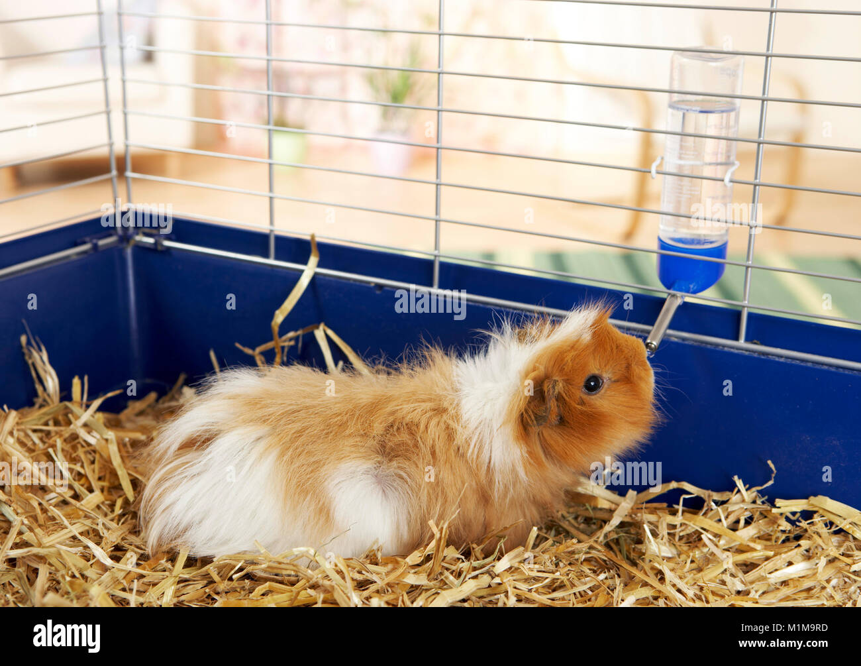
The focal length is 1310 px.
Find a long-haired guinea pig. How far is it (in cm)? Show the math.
Location: (399, 444)
Opposite edges: (145, 496), (651, 389)
Size in pixels = √((651 − 145)² + (496 − 389)²) = 517 px
Actual size ≈ 25.5 cm
Distance from the camera = focal length × actual size / size in pixels = 1310 × 25.5 / 517 = 64.6 cm
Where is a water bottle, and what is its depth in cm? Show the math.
Location: (697, 163)
Opposite edges: (687, 292), (708, 54)
Size in pixels = √((708 − 687)² + (292 − 54)²) = 239 px
Actual size ≈ 14.2 cm
Distance from the camera = focal length × actual size / size in pixels = 1310 × 14.2 / 239 = 77.8 cm
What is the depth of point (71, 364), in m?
0.824
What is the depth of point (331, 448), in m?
0.635
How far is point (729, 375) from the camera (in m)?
0.700
